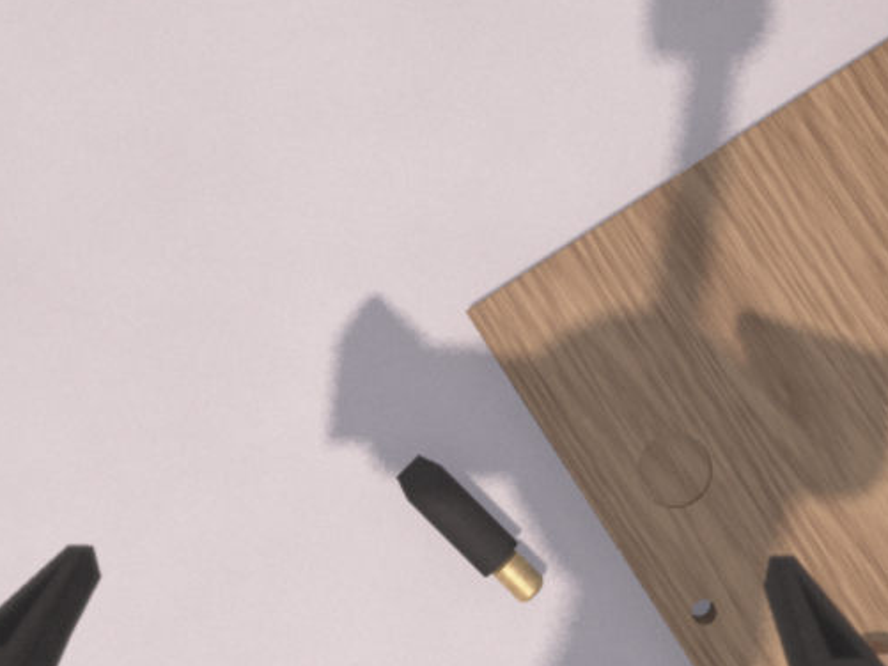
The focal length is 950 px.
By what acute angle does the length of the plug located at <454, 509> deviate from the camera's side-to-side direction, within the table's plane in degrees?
45

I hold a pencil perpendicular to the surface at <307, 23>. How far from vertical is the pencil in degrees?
0

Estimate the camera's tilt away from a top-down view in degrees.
4

